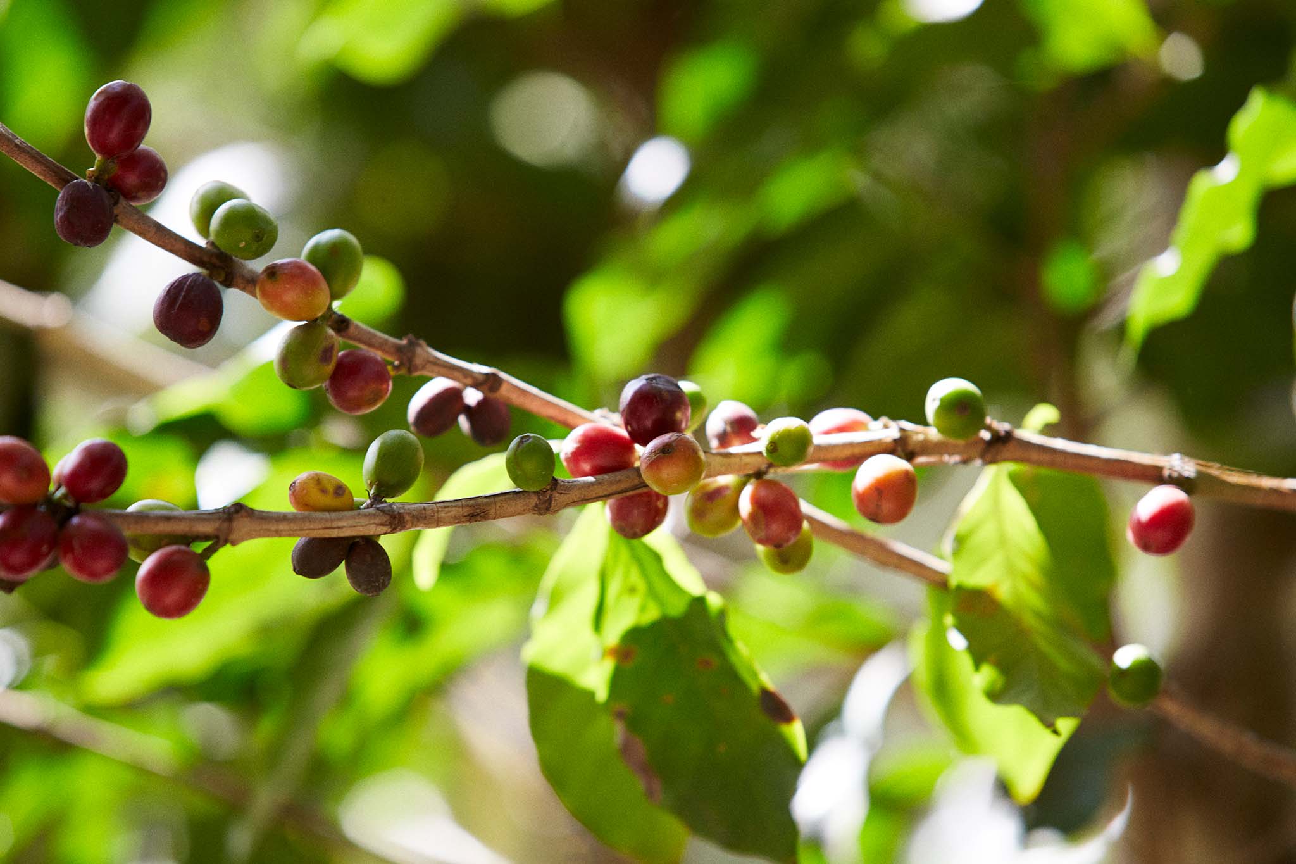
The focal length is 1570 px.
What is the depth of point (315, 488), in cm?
26.9
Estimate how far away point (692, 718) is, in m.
0.346
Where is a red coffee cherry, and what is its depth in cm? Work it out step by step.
Pixel: (117, 119)
Endpoints: (101, 156), (131, 85)
Size in the image = sqrt((131 - 101)^2 + (156 - 85)^2) = 77 px
Physical size: about 1.4 cm
Depth = focal length * physical size / size in the image = 1570 * 1.4 / 77 = 28.5 cm
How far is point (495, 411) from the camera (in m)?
0.320
